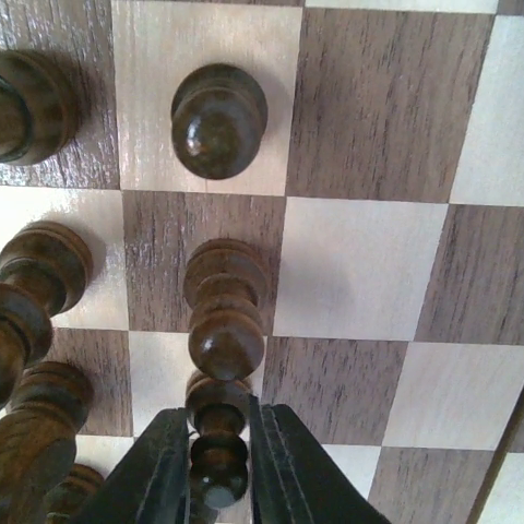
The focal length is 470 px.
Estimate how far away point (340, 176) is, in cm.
8.4
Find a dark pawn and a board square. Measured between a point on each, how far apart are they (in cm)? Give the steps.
Dark pawn: at (218, 103), depth ≈ 5.4 cm
Board square: at (174, 37), depth ≈ 7.4 cm
Offset in the image plane ≈ 1.9 cm
Depth offset = 7.4 - 5.4 = 2.0 cm
Total distance = √(offset in the image plane² + depth offset²) = √(1.9² + 2.0²) = 2.8 cm
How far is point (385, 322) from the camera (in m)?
0.097
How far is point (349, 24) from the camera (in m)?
0.073
